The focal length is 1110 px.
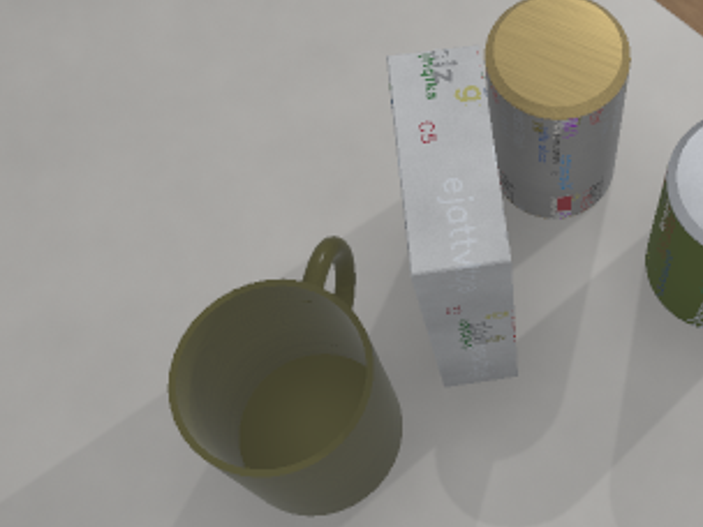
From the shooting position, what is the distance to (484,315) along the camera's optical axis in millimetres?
463

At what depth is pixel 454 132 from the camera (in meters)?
0.428

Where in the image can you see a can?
(556, 102)

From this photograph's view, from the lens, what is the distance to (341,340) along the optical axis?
54.5cm

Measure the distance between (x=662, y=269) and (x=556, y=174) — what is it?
0.070 metres

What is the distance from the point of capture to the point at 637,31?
62.1 cm

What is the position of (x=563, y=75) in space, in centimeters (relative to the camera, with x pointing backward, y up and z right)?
(-48.1, 8.3, 9.2)

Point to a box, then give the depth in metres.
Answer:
[454,213], 0.417 metres

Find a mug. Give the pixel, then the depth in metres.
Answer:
(290, 389), 0.573 metres

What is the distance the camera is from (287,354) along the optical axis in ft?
1.866

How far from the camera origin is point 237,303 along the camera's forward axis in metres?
0.490

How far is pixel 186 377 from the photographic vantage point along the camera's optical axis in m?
0.487

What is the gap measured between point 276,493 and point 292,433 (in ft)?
0.247

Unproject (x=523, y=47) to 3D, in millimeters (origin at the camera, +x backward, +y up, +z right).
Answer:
(-489, 97, 76)

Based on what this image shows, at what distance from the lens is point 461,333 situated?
0.484 m
